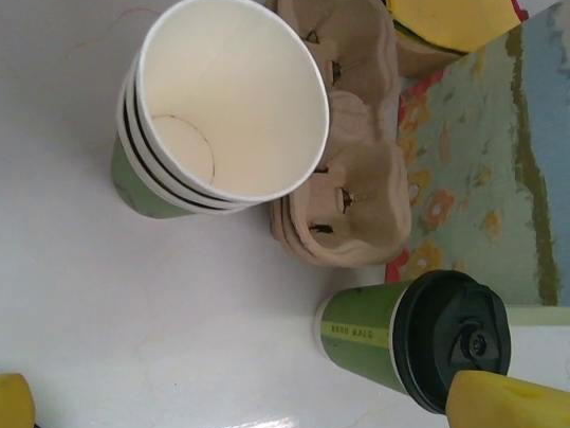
<question>with the takeout coffee near (422, 336) as reference, is the cardboard carrier near (348, 165) up or down in the image
A: down
B: up</question>
<answer>B</answer>
<question>Which side should the gripper move toward to decrease its distance from the cardboard carrier near (348, 165)?
A: right
B: left</question>
<answer>A</answer>
<question>Are the robot's fingers to the right of the takeout coffee near (422, 336)?
A: No
B: Yes</question>
<answer>A</answer>
